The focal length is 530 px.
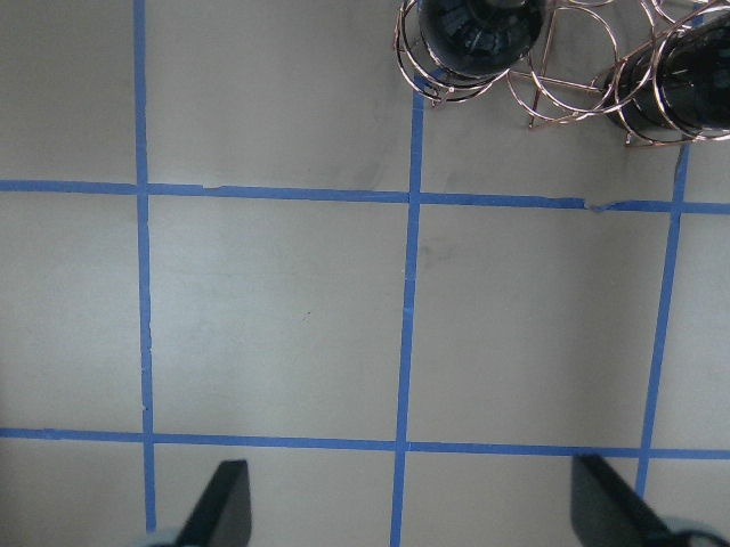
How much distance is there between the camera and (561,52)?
1.482 feet

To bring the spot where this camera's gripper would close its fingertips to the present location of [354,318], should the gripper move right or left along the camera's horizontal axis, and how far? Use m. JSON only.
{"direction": "left", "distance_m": 0.027}

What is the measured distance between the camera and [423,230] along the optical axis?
47.7 cm

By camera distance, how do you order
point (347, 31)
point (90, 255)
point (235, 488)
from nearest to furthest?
1. point (235, 488)
2. point (347, 31)
3. point (90, 255)

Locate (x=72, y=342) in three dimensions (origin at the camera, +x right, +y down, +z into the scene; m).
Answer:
(-0.280, 0.068, 0.492)

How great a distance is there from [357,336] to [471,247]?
133 mm

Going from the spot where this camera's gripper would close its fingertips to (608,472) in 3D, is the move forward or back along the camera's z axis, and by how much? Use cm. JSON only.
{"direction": "back", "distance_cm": 2.9}

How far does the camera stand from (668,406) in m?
0.504

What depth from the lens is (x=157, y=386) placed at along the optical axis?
1.639 ft

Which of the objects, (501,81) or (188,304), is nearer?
(501,81)

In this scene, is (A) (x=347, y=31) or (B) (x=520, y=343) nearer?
(A) (x=347, y=31)

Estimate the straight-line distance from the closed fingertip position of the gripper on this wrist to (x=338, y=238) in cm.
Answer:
33.3

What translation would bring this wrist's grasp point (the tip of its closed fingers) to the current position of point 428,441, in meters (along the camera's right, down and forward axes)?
(0.044, 0.106, 0.349)

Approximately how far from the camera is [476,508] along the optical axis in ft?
1.708

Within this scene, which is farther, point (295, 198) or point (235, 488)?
point (295, 198)

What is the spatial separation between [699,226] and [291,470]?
0.445 meters

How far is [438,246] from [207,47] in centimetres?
26.5

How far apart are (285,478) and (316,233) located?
0.796 feet

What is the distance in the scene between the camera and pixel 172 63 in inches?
17.84

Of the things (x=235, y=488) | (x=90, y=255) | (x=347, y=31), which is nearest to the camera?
(x=235, y=488)

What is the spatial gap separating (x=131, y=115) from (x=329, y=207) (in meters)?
0.189

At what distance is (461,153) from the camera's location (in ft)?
1.528

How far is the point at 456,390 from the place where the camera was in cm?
50.1

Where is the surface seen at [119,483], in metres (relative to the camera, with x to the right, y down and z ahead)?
(-0.248, 0.210, 0.515)

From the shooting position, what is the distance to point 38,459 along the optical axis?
1.678 feet

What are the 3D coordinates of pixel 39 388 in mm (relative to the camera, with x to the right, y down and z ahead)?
(-316, 112, 499)
